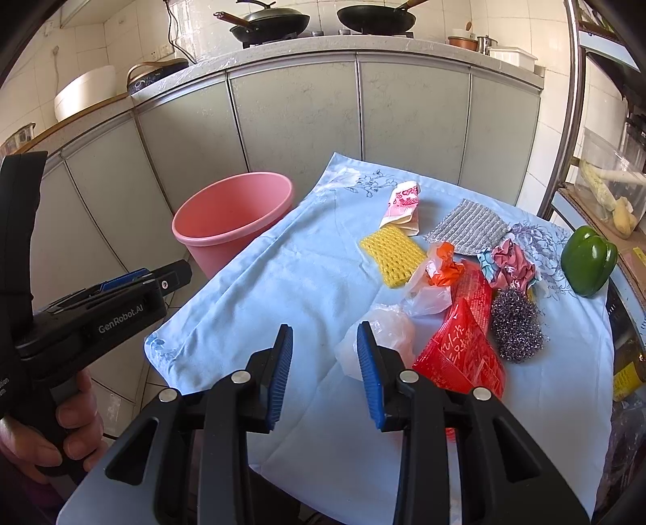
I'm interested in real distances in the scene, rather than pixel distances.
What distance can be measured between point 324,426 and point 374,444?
4.1cm

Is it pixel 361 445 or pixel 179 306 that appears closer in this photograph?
pixel 361 445

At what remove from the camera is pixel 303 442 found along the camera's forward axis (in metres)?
0.156

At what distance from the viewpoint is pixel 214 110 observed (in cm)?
63.0

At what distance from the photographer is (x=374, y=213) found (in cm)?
34.9

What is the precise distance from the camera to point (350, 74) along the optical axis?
22.72 inches

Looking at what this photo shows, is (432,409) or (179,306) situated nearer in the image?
(432,409)

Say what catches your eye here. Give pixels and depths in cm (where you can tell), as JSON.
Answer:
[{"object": "scourer", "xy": [516, 327], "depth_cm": 17.1}, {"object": "pale blue cloth", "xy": [282, 282], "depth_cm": 27.2}, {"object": "green pepper", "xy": [589, 260]}, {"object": "yellow net", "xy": [391, 254]}, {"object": "red wrapper", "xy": [464, 343], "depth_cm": 14.0}]

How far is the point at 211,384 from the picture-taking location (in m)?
0.186

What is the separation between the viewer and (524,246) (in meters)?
0.274

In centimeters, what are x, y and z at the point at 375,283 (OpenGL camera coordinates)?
(5.5, -1.8, -26.1)

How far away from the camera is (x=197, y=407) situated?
0.062 m

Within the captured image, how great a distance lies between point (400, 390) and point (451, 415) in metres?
0.021

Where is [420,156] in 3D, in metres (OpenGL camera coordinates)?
(0.345, 0.391, -0.777)

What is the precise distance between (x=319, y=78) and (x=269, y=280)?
65.9 cm

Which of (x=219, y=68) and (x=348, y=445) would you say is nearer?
(x=348, y=445)

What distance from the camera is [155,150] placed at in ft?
2.262

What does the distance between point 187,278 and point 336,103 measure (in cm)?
71.7
